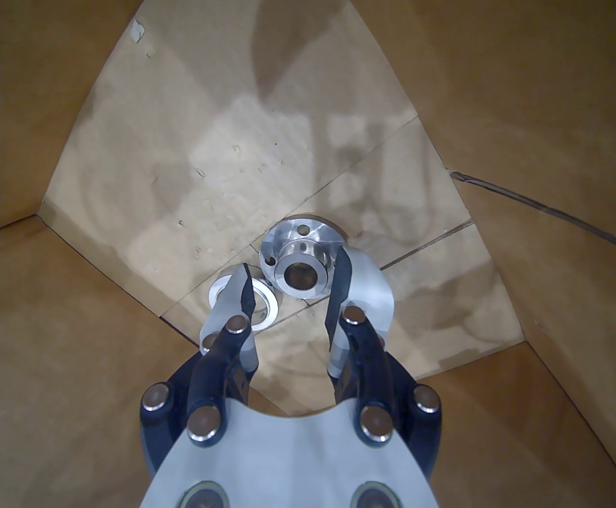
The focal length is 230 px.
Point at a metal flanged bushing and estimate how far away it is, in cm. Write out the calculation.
Location: (298, 251)
Opposite edges: (287, 293), (312, 217)
Size in pixels = √((312 - 287)² + (293 - 217)²) = 80 px
Actual size ≈ 4.8 cm
Depth = focal length × actual size / size in pixels = 230 × 4.8 / 80 = 13.8 cm
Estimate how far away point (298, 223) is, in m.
0.133
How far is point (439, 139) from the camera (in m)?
0.099
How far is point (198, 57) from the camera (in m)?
0.100
